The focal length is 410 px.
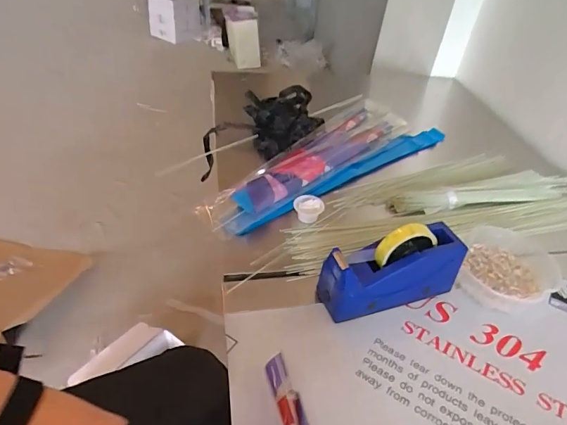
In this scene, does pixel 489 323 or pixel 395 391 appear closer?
pixel 395 391

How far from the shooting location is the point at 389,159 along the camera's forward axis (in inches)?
35.80

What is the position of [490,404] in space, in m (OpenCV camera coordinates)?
(0.256, 0.237, 0.489)

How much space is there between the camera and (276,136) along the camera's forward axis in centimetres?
94.1

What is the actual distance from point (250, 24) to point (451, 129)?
4.699 ft

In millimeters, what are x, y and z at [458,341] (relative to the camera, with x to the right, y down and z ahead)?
(244, 181, 556)

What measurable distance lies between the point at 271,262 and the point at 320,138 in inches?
14.31

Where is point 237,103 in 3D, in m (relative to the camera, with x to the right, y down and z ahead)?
(-0.147, -0.348, 1.313)

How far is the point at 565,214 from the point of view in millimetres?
787

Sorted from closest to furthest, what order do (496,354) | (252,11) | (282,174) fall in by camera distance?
(496,354), (282,174), (252,11)

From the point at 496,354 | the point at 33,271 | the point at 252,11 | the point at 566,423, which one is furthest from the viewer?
the point at 252,11

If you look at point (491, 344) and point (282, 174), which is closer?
point (491, 344)

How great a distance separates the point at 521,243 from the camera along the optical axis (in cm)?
70.4

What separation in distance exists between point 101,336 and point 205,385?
2.205 feet

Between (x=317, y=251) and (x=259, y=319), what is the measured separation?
0.533ft

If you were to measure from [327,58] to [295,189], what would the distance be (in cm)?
174.2

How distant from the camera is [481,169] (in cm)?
89.5

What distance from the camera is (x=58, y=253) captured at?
1.212 m

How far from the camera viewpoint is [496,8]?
1169mm

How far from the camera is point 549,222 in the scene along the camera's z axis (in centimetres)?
76.6

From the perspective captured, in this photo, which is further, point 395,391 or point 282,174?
point 282,174

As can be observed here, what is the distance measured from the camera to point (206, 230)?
128.2 centimetres

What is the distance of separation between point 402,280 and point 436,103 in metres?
0.931
